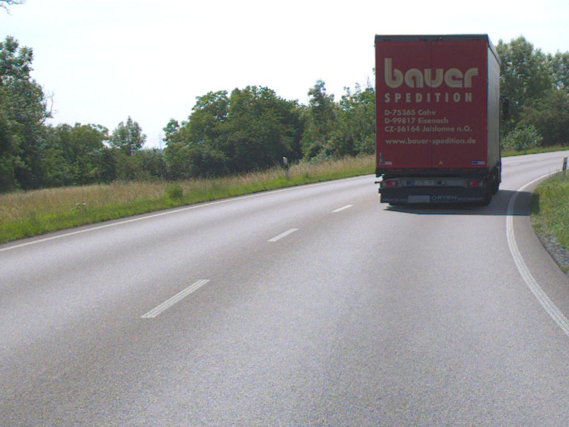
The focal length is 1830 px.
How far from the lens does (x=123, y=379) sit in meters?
12.0

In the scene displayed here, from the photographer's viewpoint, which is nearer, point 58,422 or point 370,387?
point 58,422

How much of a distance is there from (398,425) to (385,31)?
30.8m

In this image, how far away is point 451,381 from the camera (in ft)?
39.0

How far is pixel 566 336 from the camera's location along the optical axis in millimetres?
14657

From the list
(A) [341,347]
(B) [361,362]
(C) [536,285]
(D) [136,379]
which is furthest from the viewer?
(C) [536,285]

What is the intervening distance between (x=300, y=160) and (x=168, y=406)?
54.6 meters

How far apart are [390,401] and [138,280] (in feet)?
31.0

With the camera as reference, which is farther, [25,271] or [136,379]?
[25,271]

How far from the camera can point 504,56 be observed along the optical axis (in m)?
39.7

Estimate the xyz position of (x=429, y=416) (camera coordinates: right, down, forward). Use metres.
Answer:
(0.82, 1.14, 10.37)

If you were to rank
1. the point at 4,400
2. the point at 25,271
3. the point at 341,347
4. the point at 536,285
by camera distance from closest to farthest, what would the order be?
the point at 4,400
the point at 341,347
the point at 536,285
the point at 25,271

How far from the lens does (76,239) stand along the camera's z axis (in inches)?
1127

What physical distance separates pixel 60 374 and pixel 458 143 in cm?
2880

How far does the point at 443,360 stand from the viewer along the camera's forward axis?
12868 millimetres

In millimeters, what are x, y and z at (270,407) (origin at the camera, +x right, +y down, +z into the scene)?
(-78, 1120, 10689)

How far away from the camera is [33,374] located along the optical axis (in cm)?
1212

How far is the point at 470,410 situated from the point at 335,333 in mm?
4092

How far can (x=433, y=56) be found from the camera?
132 ft

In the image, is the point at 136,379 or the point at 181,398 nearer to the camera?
the point at 181,398

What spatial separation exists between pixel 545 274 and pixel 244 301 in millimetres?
4928

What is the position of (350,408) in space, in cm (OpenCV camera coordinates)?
(38, 112, 1059)

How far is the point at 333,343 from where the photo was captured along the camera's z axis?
13976 millimetres
